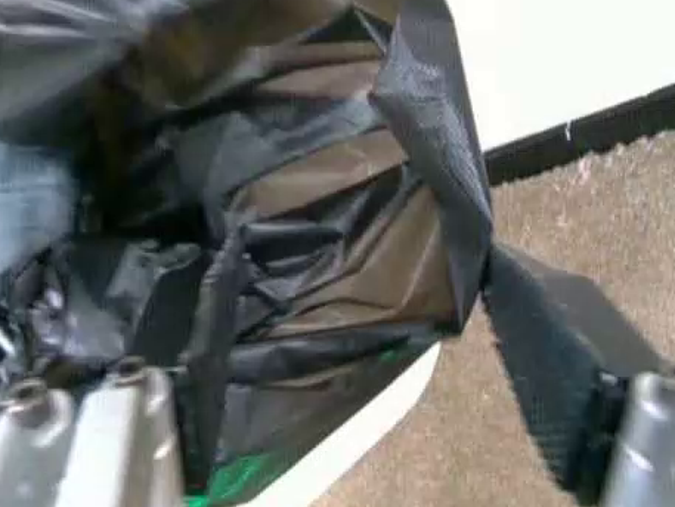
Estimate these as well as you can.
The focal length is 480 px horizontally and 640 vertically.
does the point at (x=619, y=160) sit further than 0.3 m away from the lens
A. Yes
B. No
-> A.
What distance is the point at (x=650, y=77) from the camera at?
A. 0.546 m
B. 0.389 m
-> A.
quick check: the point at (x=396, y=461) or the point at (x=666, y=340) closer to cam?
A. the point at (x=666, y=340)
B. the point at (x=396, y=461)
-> A.
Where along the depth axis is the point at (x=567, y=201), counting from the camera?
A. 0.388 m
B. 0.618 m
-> B.
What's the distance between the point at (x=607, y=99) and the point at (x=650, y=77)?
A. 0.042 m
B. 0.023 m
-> A.
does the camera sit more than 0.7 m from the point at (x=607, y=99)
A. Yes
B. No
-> B.
